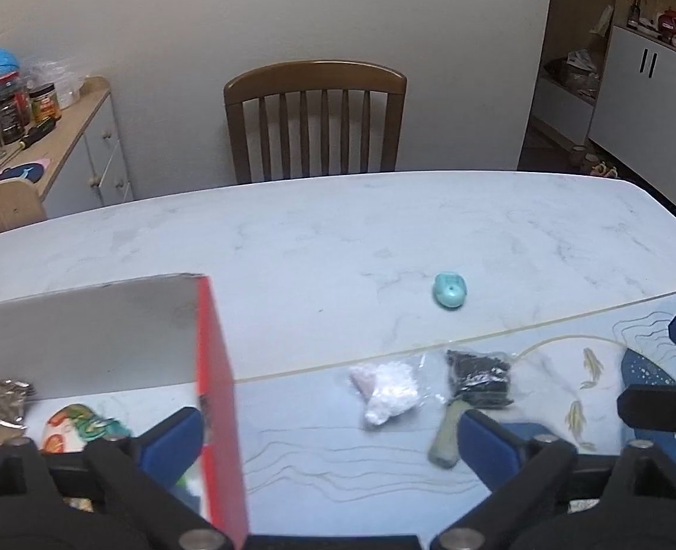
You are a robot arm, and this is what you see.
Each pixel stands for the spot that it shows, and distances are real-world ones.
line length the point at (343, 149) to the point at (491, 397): 933mm
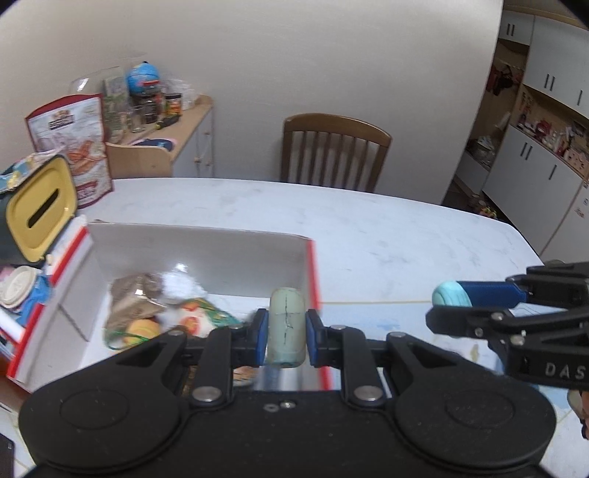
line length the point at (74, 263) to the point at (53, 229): 212mm
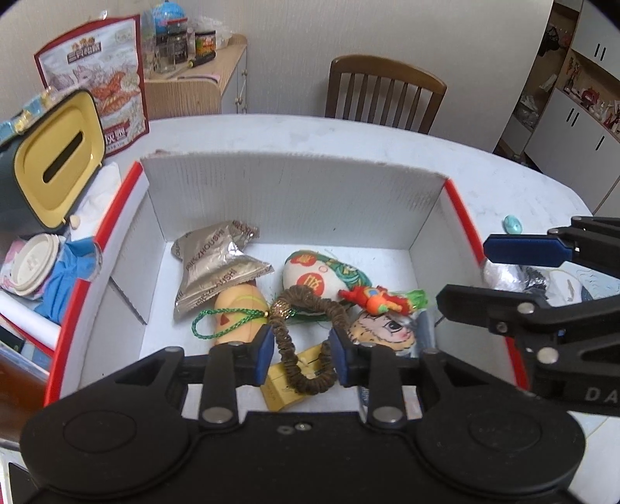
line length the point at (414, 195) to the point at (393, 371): 208mm
